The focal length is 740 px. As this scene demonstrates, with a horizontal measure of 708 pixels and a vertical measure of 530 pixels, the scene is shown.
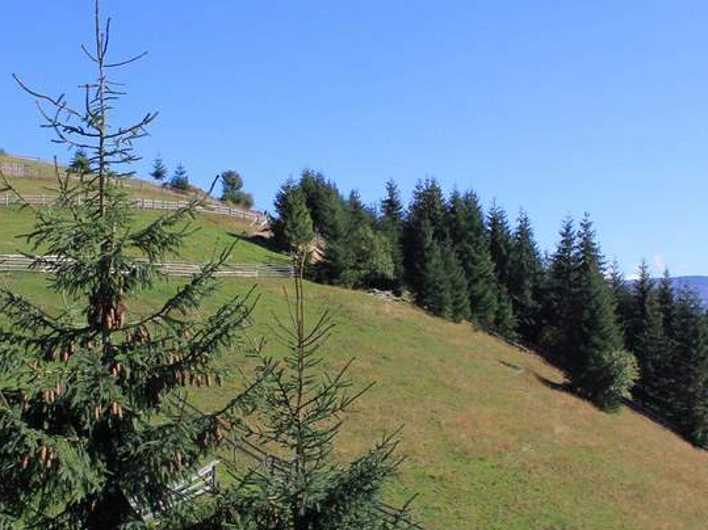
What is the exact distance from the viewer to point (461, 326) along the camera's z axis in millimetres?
68273

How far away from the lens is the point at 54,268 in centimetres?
821

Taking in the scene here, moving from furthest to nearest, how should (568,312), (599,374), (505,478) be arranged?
(568,312) > (599,374) > (505,478)

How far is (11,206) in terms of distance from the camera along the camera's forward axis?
801 centimetres

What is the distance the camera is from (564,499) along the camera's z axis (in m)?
36.0

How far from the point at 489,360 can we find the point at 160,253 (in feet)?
171

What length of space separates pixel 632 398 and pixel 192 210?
70.3 meters

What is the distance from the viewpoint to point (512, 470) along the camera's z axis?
37.9 metres

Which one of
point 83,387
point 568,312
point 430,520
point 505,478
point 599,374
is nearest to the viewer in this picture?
point 83,387

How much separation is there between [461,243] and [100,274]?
72632 millimetres

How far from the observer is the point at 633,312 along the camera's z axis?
258 feet

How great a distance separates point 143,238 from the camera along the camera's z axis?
8.56 meters

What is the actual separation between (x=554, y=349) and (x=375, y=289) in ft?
72.3

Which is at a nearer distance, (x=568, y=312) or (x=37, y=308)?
(x=37, y=308)

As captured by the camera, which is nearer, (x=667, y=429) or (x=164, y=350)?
(x=164, y=350)

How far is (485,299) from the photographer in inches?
3003

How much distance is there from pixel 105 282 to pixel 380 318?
5084 cm

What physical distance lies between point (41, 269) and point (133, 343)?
5.75 feet

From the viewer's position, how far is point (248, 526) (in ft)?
26.3

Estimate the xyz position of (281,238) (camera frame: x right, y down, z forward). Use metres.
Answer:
(-7.10, -2.53, 71.44)

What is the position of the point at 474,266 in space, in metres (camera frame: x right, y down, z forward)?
(12.33, 0.32, 77.25)

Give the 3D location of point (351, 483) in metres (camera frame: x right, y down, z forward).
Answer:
(-0.04, 2.51, 8.32)

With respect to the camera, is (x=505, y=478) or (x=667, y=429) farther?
(x=667, y=429)
